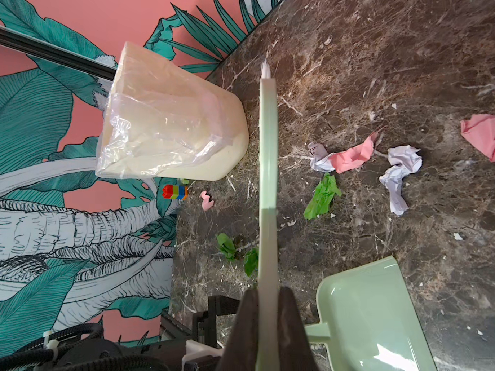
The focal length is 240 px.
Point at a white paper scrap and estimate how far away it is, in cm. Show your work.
Position in the image: (403, 158)
Opposite edges: (390, 205), (408, 145)
Apparent span = √((408 − 390)² + (205 − 145)²) = 63 px
Physical span ≈ 6.9 cm
Distance from the camera = focal length × physical span / apparent span = 240 × 6.9 / 63 = 26.3 cm
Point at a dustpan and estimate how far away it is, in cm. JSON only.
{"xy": [370, 332], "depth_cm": 29.5}
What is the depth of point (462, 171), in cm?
25.0
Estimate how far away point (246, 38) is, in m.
0.704
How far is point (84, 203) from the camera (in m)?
0.735
